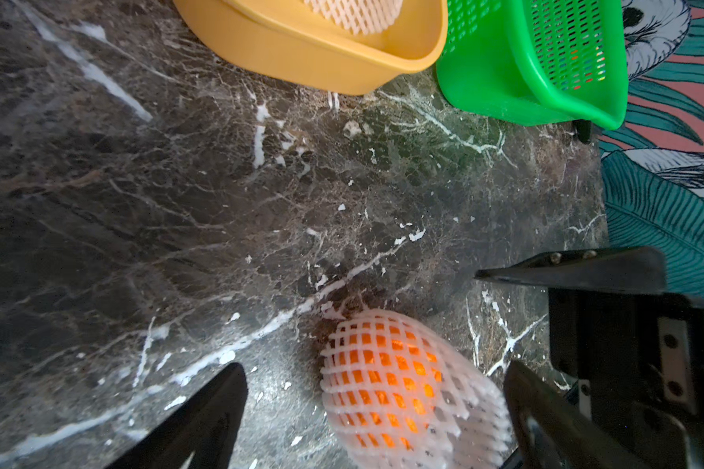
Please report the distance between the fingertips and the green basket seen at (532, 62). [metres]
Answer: ~0.202 metres.
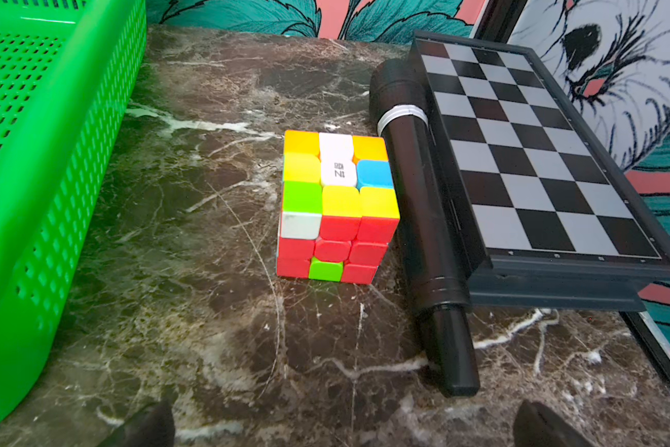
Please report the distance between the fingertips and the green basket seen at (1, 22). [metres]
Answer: ~0.395 metres.
